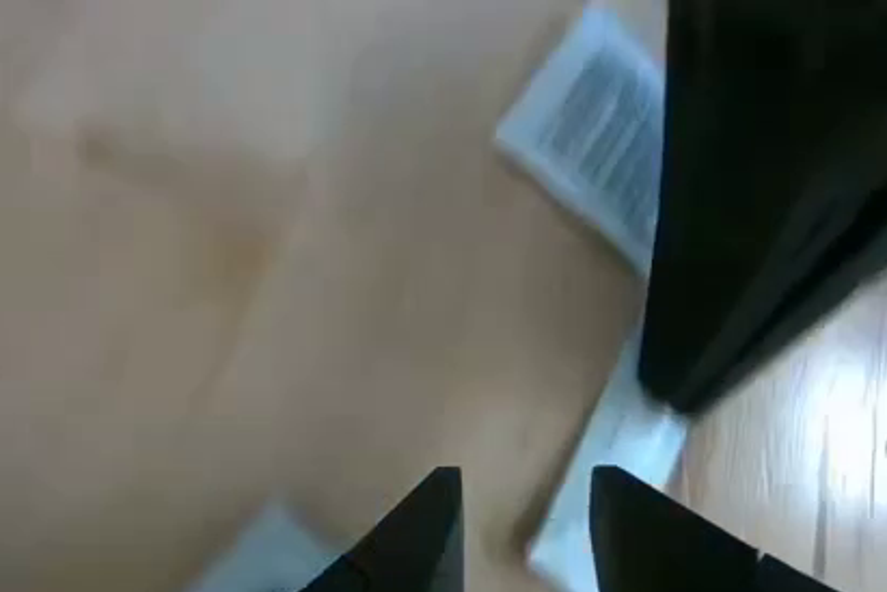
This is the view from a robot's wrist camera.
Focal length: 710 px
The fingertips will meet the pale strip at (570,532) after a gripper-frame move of 0.007 metres to the right, 0.013 metres down and 0.014 metres forward.
